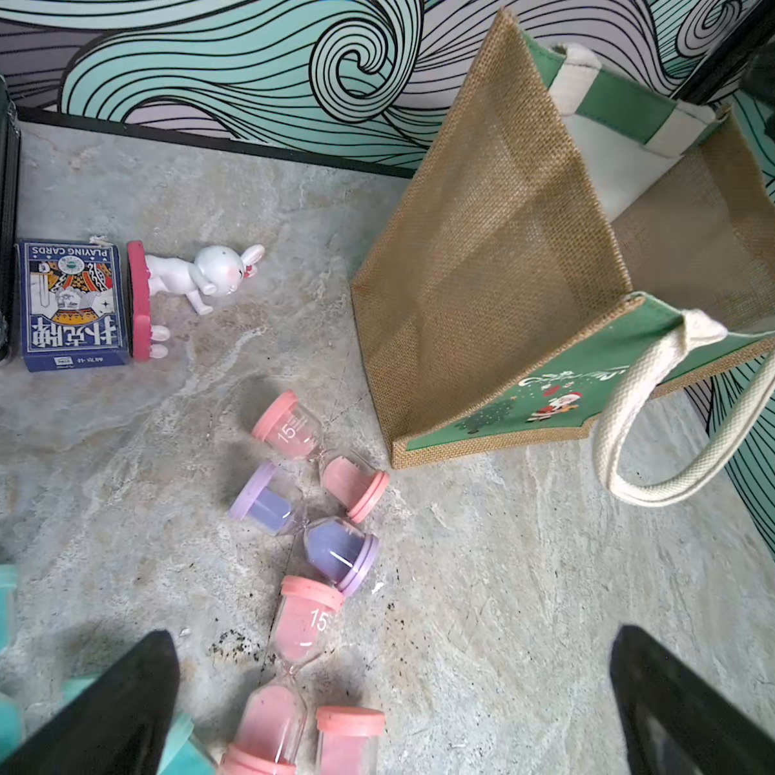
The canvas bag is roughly 0.283m across.
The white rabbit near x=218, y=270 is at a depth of 0.341m.
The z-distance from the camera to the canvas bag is 0.243m.
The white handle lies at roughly 0.209m from the camera.
